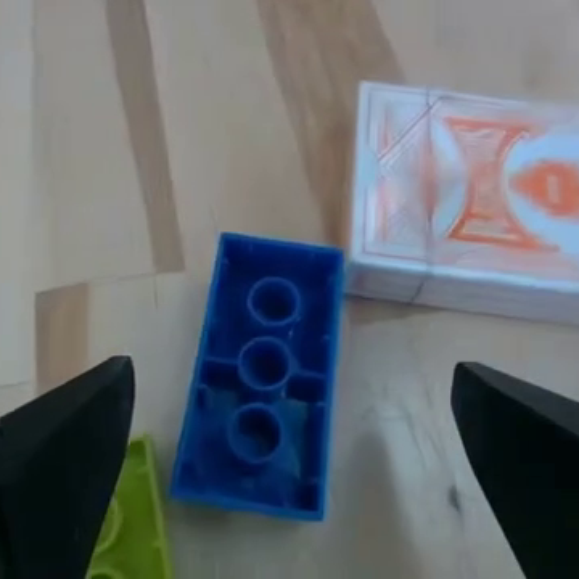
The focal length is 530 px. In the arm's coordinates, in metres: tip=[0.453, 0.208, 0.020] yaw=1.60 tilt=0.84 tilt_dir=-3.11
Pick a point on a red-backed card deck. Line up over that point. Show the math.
Red-backed card deck: pixel (515, 200)
Going straight down, the gripper lands at: (293, 395)
Error right in the picture ≈ 0.065 m
Error up in the picture ≈ 0.056 m
Picture right, in the arm's axes = (cos(yaw), sin(yaw)) = (cos(1.60), sin(1.60)) = (-0.029, 1.000)
Picture up, in the arm's axes = (-sin(yaw), cos(yaw)) = (-1.000, -0.029)
Move = error right × picture right + error up × picture up = 0.065 × (-0.029, 1.000) + 0.056 × (-1.000, -0.029) = (-0.058, 0.063) m
Goal = tip + move = (0.453, 0.208) + (-0.058, 0.063) = (0.395, 0.271) m
Distance to move = √((-0.058)² + 0.063²) = 0.086 m
Lined up before moving (within 0.02 m)? 0.086 ≥ 0.02, so no
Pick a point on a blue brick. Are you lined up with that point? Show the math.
Blue brick: pixel (261, 381)
Going straight down, the gripper lands at: (293, 395)
Error right in the picture ≈ -0.007 m
Error up in the picture ≈ 0.003 m
Picture right, in the arm's axes = (cos(yaw), sin(yaw)) = (cos(1.60), sin(1.60)) = (-0.029, 1.000)
Picture up, in the arm's axes = (-sin(yaw), cos(yaw)) = (-1.000, -0.029)
Move = error right × picture right + error up × picture up = -0.007 × (-0.029, 1.000) + 0.003 × (-1.000, -0.029) = (-0.003, -0.007) m
Goal = tip + move = (0.453, 0.208) + (-0.003, -0.007) = (0.450, 0.201) m
Distance to move = √((-0.003)² + (-0.007)²) = 0.008 m
Lined up (within 0.02 m)? 0.008 < 0.02, so yes
